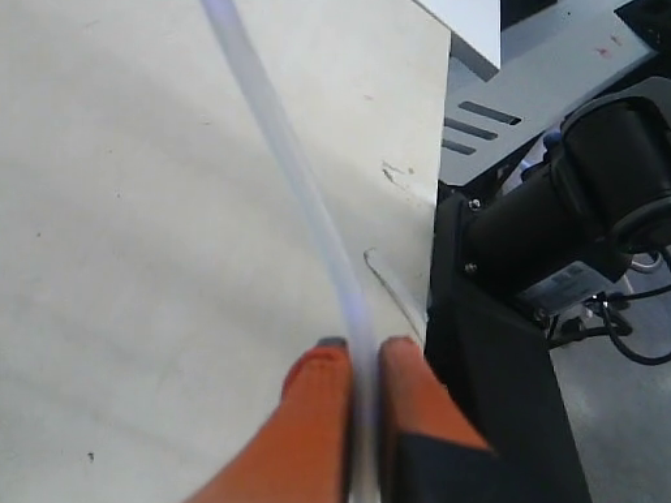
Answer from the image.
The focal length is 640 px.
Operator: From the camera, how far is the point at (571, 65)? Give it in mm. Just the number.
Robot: 1332
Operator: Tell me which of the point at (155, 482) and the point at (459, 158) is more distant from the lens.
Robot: point at (459, 158)
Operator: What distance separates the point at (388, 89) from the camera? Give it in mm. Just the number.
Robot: 564
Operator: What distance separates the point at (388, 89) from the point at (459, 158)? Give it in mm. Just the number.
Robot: 990
